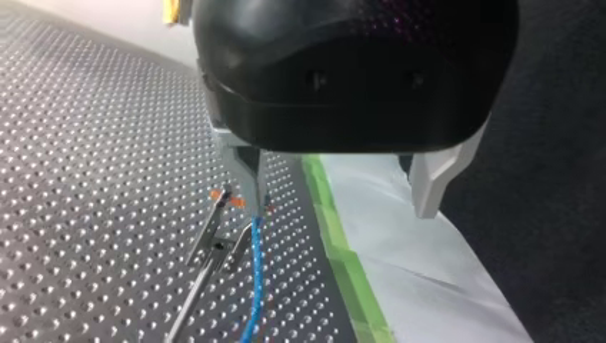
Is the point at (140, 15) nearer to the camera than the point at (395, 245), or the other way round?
The point at (395, 245)
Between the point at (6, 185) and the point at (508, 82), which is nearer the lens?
The point at (6, 185)
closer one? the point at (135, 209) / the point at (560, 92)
The point at (135, 209)
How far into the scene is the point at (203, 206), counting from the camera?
About 50.5 centimeters
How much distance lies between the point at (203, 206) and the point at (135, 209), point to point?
About 8.0 centimeters
